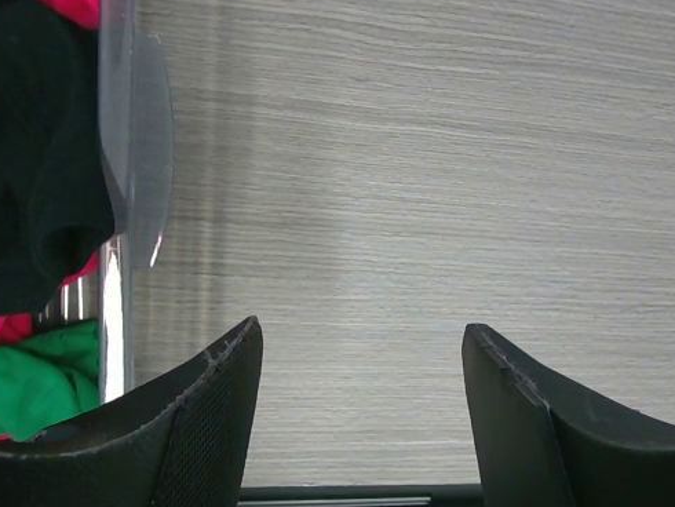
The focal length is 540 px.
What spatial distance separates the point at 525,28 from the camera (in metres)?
0.319

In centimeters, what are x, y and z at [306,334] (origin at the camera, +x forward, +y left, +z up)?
(32.3, 1.8, -4.8)

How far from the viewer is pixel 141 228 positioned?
0.732 feet

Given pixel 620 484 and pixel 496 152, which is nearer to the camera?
pixel 620 484

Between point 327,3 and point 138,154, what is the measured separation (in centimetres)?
15.0

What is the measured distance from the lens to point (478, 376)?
0.128 m

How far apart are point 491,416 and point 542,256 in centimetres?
24.3

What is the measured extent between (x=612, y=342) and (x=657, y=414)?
0.221ft

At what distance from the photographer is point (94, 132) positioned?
21.7 cm

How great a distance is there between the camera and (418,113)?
316 mm

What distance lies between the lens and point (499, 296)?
33.5 centimetres

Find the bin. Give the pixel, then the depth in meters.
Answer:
[116,141], 0.218 meters

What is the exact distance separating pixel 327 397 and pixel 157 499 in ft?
0.842

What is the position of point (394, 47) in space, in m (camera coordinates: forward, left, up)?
(0.311, -0.033, 0.118)

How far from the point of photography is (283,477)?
1.084ft

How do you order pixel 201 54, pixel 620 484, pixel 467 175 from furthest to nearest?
pixel 467 175 > pixel 201 54 > pixel 620 484

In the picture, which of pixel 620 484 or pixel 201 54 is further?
pixel 201 54

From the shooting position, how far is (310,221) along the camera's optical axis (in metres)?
0.316
